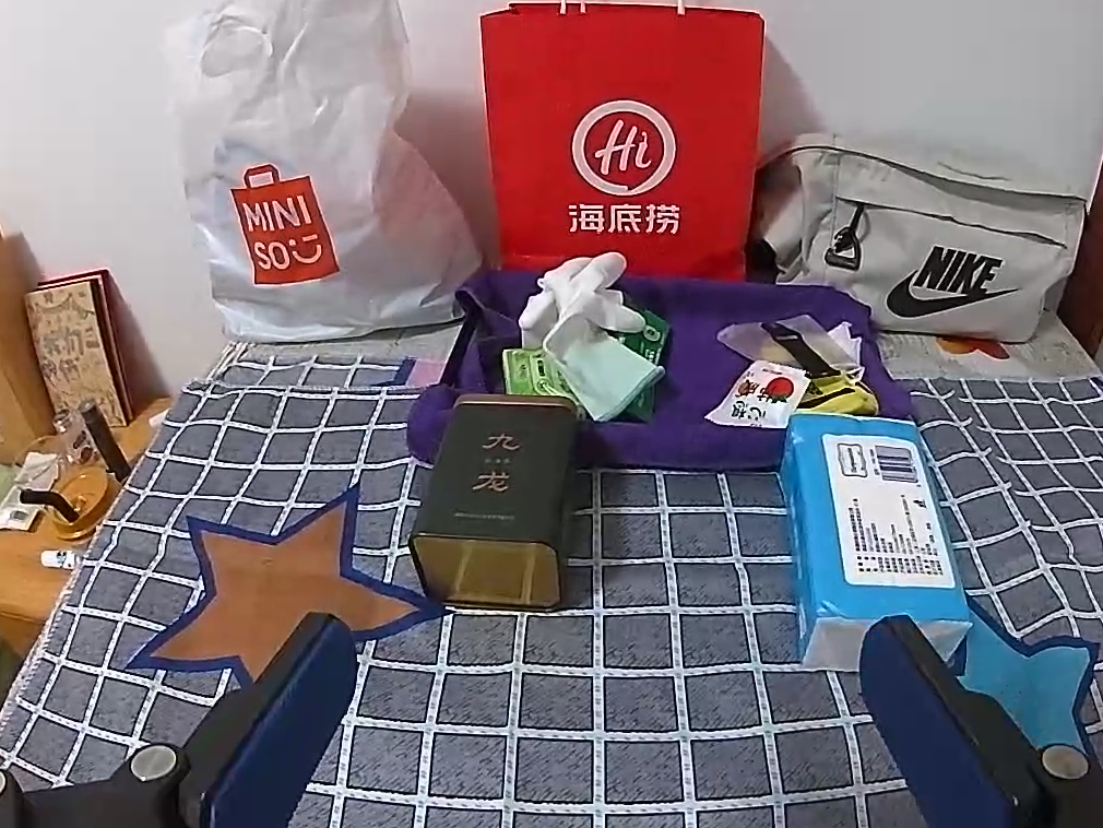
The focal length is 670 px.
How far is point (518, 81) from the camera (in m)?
0.483
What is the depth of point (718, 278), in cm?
59.8
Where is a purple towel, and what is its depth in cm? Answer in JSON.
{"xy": [706, 432], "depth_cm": 43.8}
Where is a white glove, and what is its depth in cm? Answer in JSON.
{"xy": [578, 292], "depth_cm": 49.5}
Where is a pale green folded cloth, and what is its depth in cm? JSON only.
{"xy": [607, 378], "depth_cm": 47.8}
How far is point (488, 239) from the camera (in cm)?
64.4
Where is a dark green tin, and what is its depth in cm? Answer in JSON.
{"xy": [498, 510], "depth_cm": 34.5}
